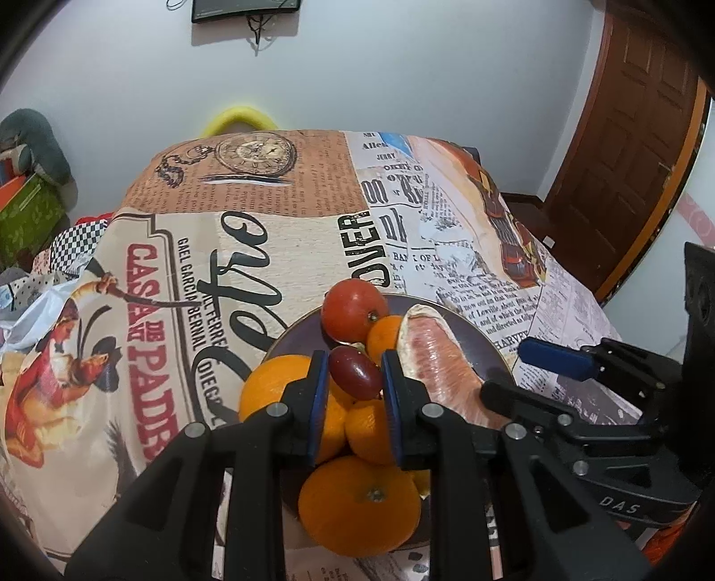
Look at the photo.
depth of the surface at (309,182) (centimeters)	36.3
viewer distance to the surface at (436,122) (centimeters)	115.7
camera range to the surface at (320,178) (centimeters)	37.1
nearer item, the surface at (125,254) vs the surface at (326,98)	surface at (125,254)
